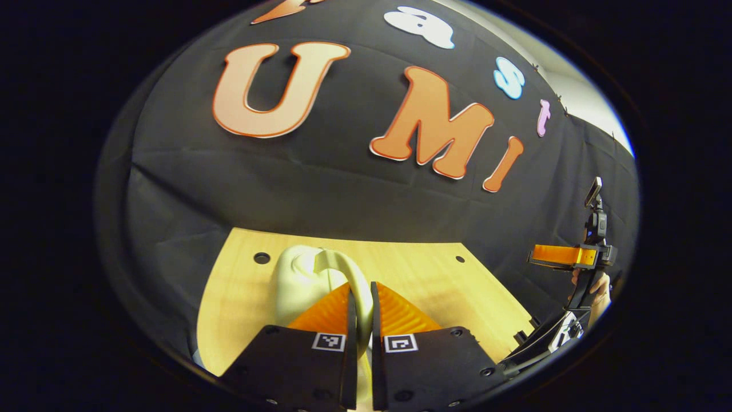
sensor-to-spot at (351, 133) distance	15.9 inches
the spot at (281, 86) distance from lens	11.7 inches
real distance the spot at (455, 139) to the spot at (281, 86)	18.8 inches
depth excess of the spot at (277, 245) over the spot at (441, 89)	10.2 inches
